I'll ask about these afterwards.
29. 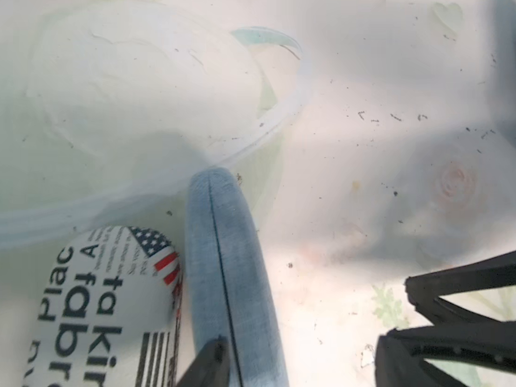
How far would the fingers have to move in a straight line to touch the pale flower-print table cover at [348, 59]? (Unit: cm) Approximately 21.2 cm
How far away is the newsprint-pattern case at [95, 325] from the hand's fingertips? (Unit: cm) Approximately 10.2 cm
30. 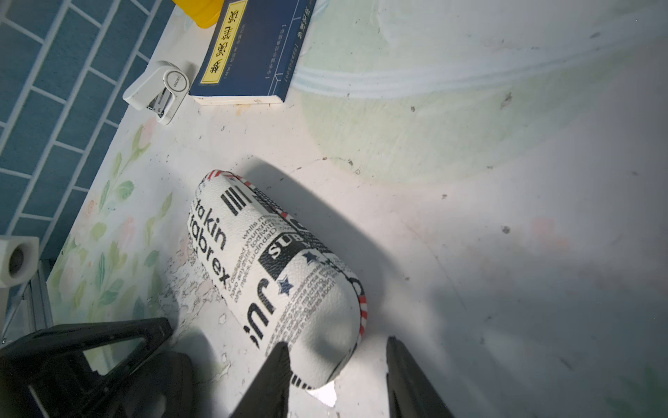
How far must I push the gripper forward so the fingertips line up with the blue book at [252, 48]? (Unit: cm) Approximately 20.6 cm
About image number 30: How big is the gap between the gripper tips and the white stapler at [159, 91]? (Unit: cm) Approximately 33.8 cm
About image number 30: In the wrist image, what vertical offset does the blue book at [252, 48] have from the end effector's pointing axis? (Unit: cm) Up: 12.2 cm
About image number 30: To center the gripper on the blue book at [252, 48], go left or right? Left
